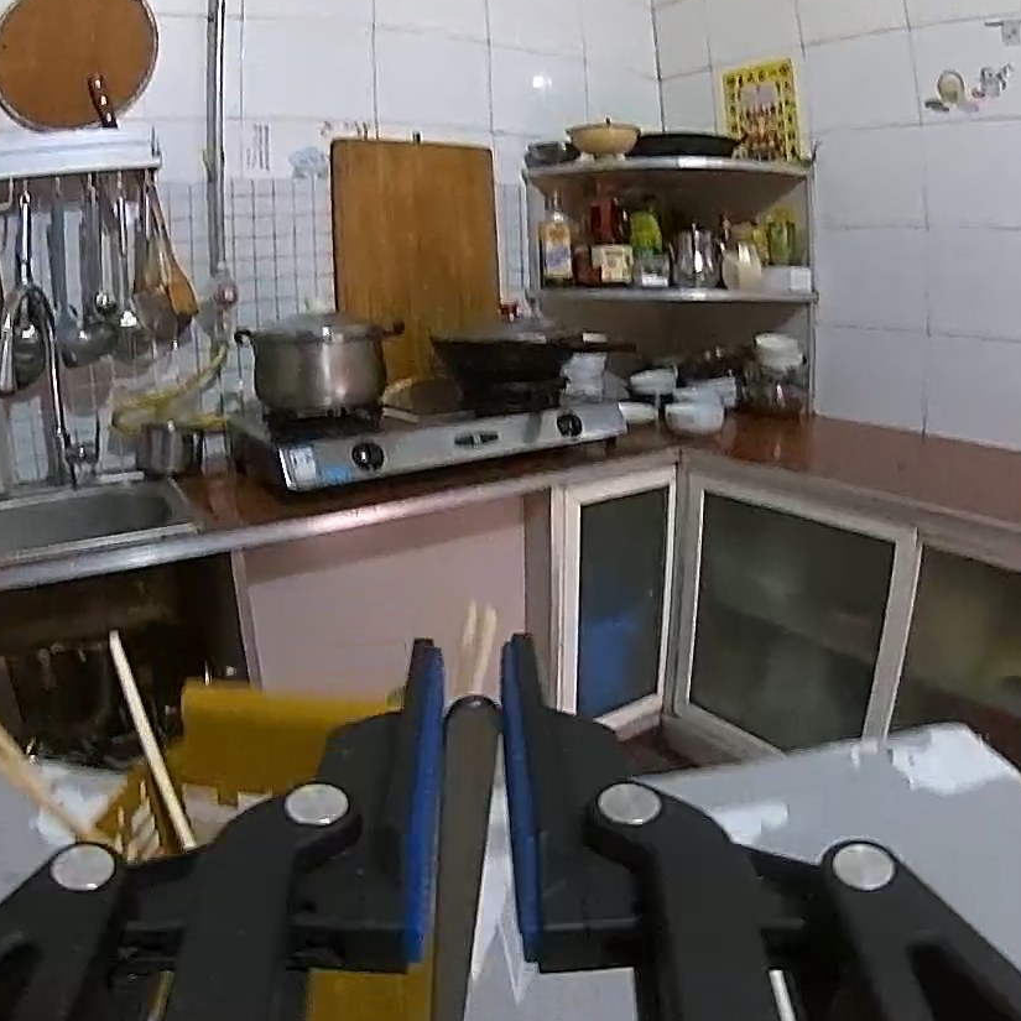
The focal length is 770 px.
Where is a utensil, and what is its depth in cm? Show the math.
Pixel: (316, 364)
Edges: (317, 313), (326, 413)
Size in pixels = √((326 − 317)² + (413 − 313)²) = 100 px
Real size ≈ 17.4 cm
Depth = focal length × real size / size in pixels = 770 × 17.4 / 100 = 134.0 cm
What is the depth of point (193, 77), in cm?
142.4
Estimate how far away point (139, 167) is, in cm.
133.5
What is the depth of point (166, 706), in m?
1.45
